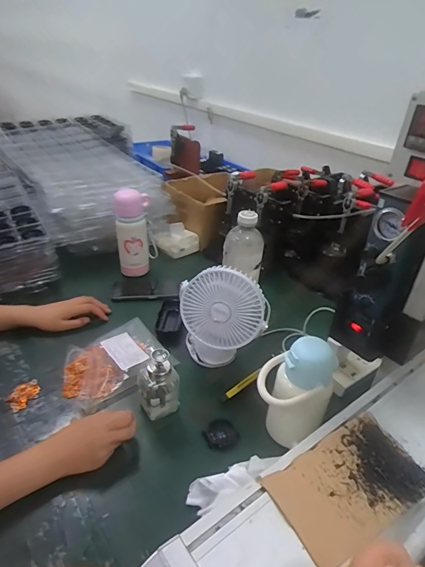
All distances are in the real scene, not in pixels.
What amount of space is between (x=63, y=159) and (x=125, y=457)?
93.7cm

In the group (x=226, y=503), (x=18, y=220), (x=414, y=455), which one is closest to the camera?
(x=226, y=503)

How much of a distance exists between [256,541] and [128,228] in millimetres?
697

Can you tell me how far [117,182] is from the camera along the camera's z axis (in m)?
1.004

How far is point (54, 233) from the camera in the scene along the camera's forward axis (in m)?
0.990

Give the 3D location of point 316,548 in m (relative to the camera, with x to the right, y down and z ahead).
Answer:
(0.094, 0.239, 0.338)

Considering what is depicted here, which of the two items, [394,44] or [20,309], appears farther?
[394,44]

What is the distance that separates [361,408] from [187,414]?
282 millimetres

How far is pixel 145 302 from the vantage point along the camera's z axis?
0.861 m

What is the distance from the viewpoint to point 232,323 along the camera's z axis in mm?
655

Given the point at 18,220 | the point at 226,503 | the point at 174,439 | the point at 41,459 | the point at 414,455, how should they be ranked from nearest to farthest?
the point at 226,503
the point at 414,455
the point at 41,459
the point at 174,439
the point at 18,220

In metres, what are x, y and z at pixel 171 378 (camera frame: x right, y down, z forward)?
(-0.065, 0.151, 0.594)

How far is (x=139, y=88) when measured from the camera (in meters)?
2.152

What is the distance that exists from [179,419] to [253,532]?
11.49 inches

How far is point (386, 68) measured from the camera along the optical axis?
1.634 meters

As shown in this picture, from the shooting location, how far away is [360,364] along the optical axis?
2.366 feet

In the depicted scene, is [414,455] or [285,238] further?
[285,238]

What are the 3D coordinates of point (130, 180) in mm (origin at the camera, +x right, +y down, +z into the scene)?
(-223, -282, 1022)

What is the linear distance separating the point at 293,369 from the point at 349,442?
0.121 metres

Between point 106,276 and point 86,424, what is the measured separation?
50.7 centimetres

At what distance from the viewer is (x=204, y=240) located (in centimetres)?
107.7

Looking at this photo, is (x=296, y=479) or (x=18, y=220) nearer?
(x=296, y=479)

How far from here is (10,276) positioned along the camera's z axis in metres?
0.831
